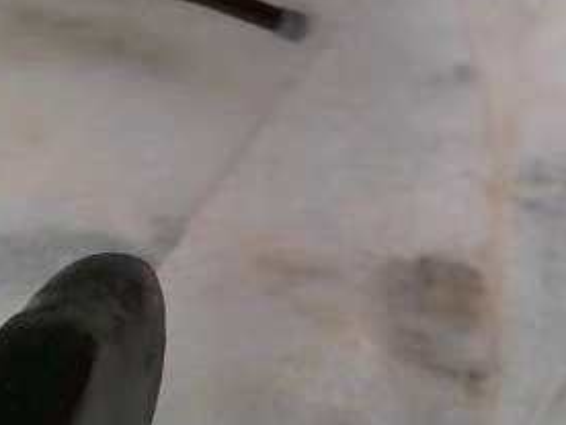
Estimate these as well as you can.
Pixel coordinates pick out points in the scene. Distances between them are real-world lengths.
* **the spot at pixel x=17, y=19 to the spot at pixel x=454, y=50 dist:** 40.1 centimeters
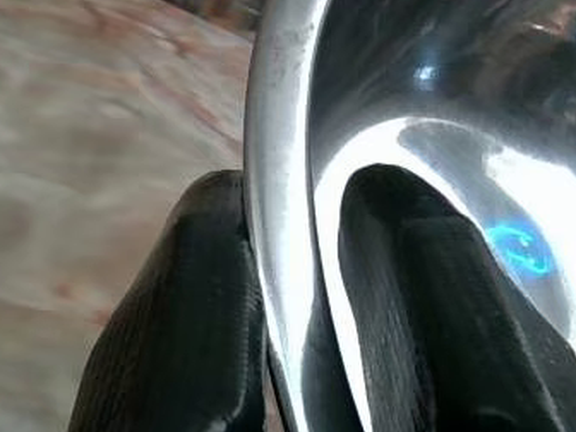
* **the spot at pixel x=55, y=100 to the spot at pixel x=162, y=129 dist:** 7.7 centimeters
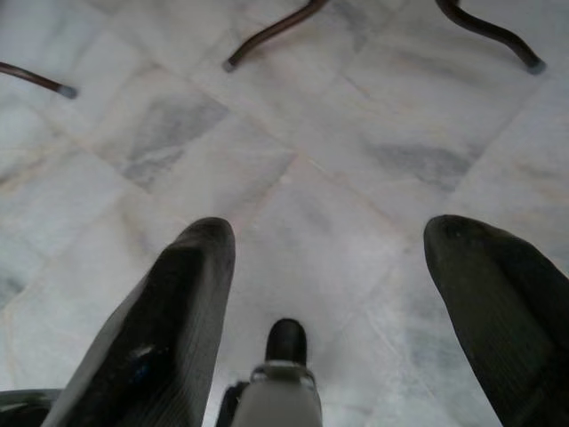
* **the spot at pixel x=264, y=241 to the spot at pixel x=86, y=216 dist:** 39.1 centimeters
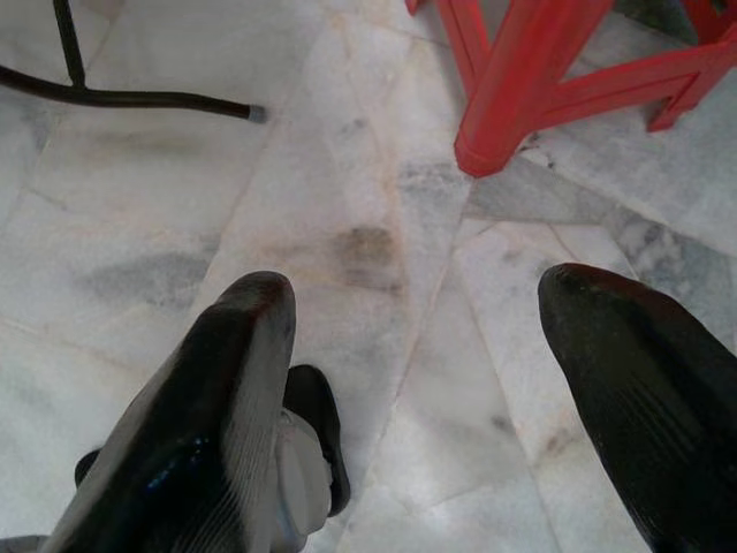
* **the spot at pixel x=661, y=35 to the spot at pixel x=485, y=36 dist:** 39.3 centimeters
